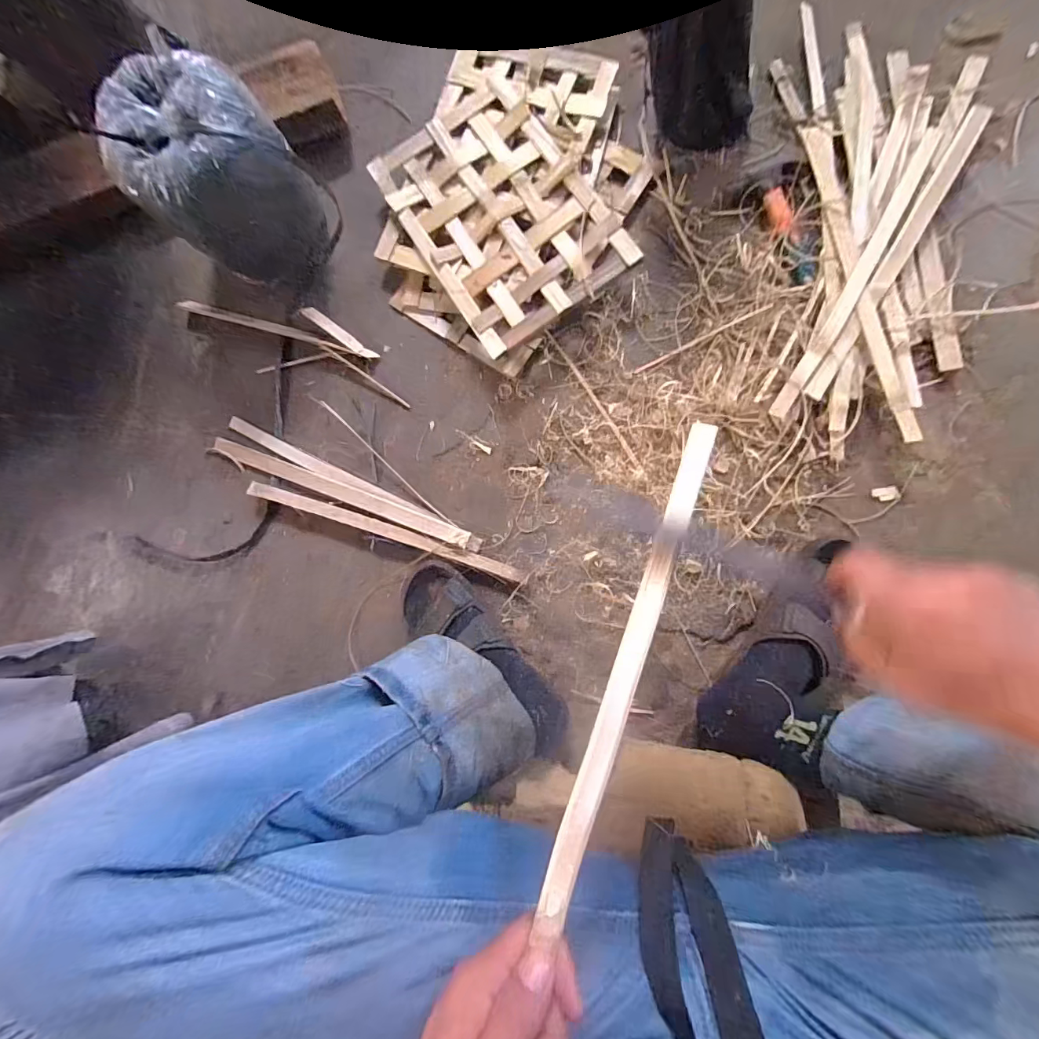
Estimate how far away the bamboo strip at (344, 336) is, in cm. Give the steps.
Opposite edges: (302, 307), (373, 359)
True size ≈ 12.6 cm
Size in the image = √((373 - 302)² + (359 - 307)²) = 88 px
Focal length ≈ 440 px
Distance = focal length × true size / size in the image = 440 × 12.6 / 88 = 63.0 cm
